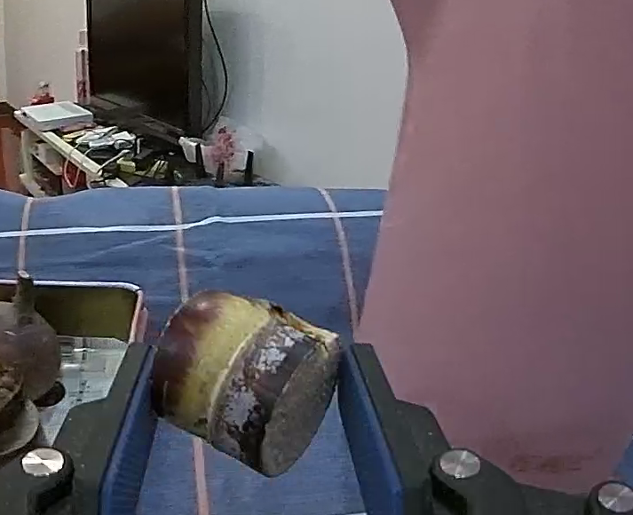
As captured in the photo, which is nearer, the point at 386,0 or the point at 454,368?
the point at 454,368

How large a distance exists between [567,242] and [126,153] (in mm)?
1529

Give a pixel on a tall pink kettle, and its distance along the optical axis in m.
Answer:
(551, 185), 0.139 m

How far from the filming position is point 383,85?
3.839ft

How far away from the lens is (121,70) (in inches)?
68.18

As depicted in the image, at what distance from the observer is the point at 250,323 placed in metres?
0.106

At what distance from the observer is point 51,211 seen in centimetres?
28.6

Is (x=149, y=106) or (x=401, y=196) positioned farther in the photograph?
(x=149, y=106)

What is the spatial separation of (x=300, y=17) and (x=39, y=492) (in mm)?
1384

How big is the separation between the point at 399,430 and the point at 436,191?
3.98 inches

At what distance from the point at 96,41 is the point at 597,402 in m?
2.077

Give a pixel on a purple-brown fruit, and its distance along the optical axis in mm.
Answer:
(249,389), 99 mm

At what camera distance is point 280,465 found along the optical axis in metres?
0.107

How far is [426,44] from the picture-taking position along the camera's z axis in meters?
0.159

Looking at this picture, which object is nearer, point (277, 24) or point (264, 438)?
point (264, 438)

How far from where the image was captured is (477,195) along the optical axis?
157mm

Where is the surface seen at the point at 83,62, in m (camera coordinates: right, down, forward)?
(-0.990, -0.837, 2.088)

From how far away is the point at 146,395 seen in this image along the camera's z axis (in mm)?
98

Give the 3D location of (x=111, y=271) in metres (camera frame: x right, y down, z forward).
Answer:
(-0.109, 0.008, 0.278)
